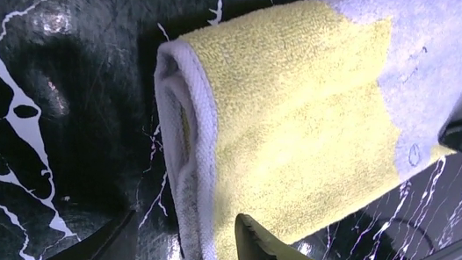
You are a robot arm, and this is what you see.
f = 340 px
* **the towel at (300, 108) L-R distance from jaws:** right: 51 mm
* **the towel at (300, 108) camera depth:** 153 mm
